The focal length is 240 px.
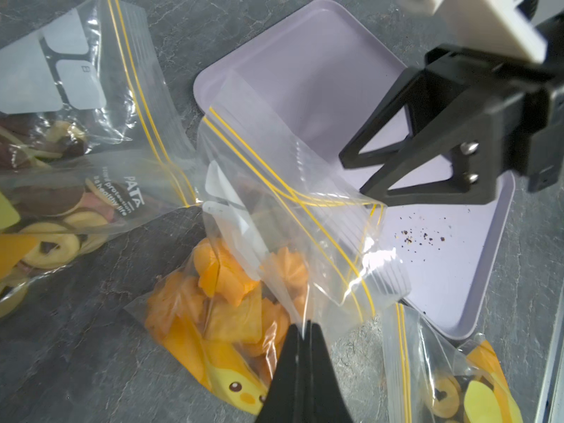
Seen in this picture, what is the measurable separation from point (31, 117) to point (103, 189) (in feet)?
0.179

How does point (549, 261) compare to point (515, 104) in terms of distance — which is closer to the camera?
point (515, 104)

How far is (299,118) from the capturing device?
272 millimetres

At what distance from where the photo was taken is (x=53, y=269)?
6.84 inches

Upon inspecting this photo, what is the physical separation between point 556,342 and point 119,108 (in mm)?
508

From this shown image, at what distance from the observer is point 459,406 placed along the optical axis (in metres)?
0.169

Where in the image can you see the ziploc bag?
[290, 205]

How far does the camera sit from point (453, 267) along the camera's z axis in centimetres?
26.2

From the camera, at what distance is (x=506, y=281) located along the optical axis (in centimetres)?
27.6

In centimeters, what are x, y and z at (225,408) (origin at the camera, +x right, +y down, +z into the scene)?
(-4.1, 13.8, 18.7)

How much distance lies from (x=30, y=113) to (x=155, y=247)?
4.24 inches

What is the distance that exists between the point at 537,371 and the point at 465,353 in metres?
0.148

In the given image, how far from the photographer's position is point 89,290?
0.191m

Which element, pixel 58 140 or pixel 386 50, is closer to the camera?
pixel 58 140

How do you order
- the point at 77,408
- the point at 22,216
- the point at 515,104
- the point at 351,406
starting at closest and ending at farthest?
the point at 515,104, the point at 22,216, the point at 77,408, the point at 351,406

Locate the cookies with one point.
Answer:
(224,286)

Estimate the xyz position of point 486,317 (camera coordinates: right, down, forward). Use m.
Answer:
(0.237, 0.114, 0.256)

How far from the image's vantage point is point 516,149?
0.117 meters

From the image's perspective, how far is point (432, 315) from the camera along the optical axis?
23.9 cm
